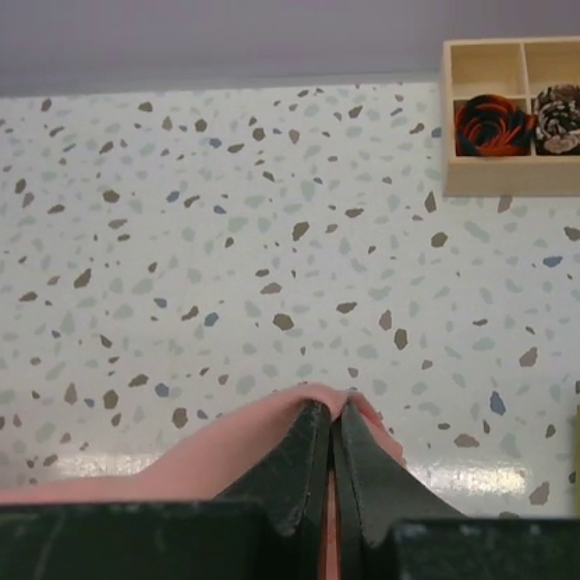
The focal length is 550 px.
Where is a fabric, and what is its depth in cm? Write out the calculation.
Location: (494, 128)
Endpoints: (456, 126), (533, 126)
Span in the image = 533 - 456 = 77 px
Real span ~ 7.1 cm
Distance = focal length * real span / span in the image = 550 * 7.1 / 77 = 50.7 cm
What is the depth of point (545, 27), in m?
0.580
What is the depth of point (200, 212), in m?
0.580
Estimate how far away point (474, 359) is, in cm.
49.6
